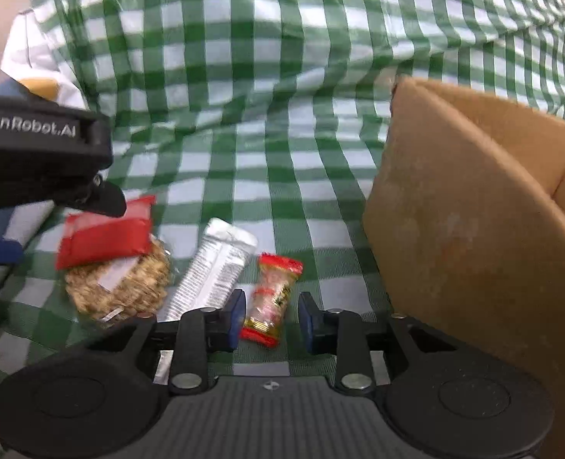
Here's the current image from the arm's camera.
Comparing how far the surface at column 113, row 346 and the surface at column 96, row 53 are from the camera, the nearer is the surface at column 113, row 346.
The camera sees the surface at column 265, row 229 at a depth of 237 mm.
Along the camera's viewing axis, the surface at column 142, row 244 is 176 mm out.
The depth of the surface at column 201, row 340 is 74 mm.
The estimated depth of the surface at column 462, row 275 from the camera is 109 mm.
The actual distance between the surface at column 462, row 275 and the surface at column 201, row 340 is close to 109 mm.
